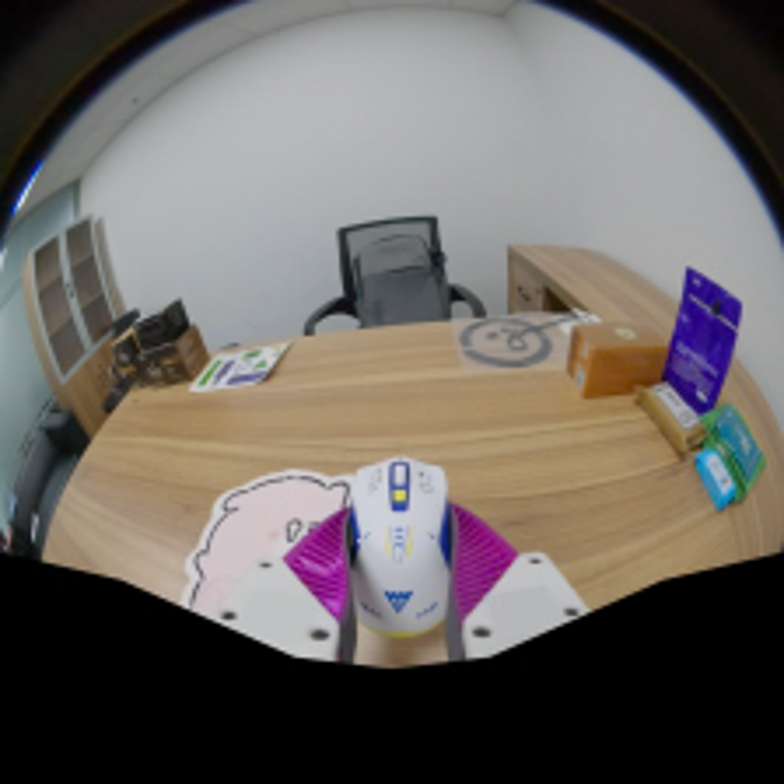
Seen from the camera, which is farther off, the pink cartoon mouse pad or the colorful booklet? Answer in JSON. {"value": "colorful booklet"}
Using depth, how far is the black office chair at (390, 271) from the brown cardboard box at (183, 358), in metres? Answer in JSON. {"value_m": 0.781}
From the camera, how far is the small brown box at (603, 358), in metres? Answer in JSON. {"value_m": 0.308}
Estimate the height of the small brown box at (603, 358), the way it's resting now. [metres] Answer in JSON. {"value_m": 0.077}
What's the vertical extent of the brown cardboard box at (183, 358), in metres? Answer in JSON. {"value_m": 0.090}
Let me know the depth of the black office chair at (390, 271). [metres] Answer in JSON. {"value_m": 1.067}
